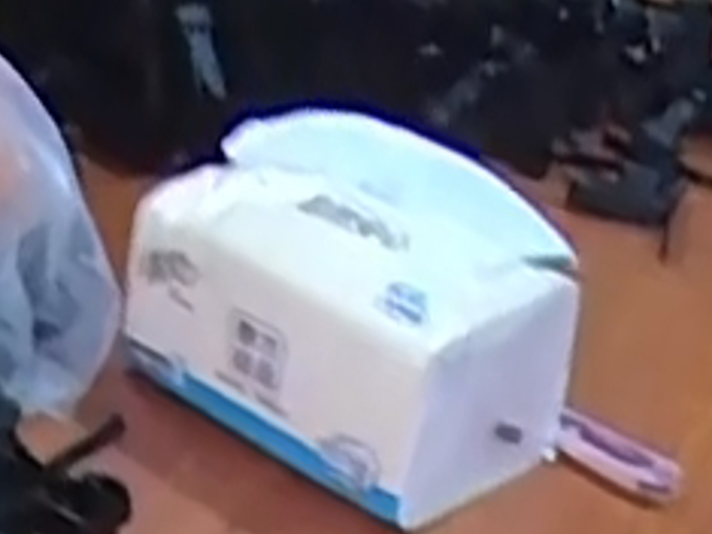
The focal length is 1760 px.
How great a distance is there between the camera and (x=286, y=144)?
2.031 feet

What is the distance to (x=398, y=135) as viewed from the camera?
0.638 metres

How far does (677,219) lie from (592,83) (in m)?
0.152

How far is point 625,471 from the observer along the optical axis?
2.028ft

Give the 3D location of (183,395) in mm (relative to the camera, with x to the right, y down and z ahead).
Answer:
(-60, 45, 614)

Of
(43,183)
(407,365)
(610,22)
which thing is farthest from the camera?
(610,22)

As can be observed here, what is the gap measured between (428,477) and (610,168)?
319mm

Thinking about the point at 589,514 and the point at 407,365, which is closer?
the point at 407,365

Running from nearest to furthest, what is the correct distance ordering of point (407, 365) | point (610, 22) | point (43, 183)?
1. point (407, 365)
2. point (43, 183)
3. point (610, 22)

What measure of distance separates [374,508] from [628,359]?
0.145m

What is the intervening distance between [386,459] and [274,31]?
387mm

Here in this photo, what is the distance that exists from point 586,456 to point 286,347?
120mm

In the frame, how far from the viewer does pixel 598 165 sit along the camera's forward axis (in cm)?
84.5

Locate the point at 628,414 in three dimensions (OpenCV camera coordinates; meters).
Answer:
(0.097, 0.053, 0.650)

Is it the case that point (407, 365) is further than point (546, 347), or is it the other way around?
point (546, 347)

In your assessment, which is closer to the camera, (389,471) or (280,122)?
(389,471)

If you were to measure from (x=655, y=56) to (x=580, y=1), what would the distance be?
0.211ft

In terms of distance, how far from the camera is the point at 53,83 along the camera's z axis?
821 millimetres

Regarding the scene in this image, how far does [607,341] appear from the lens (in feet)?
2.209

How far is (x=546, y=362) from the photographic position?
0.606 meters

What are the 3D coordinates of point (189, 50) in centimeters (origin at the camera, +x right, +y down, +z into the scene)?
(-7.4, -9.7, 77.9)

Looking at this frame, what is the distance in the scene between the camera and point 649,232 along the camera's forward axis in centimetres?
79.9

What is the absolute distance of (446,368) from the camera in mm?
543
